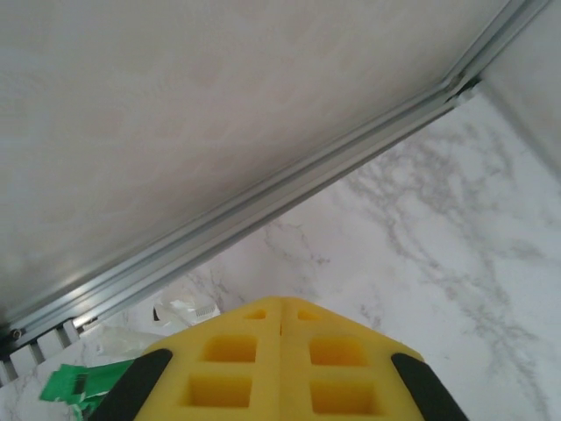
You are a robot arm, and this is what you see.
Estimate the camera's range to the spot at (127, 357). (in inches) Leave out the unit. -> 7.0
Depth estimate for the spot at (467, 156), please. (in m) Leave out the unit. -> 0.463
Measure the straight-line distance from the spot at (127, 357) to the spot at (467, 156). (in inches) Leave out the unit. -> 18.3
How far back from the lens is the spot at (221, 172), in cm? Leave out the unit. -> 34.9
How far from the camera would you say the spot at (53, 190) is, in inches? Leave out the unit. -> 8.3
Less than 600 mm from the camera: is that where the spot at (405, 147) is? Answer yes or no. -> Yes
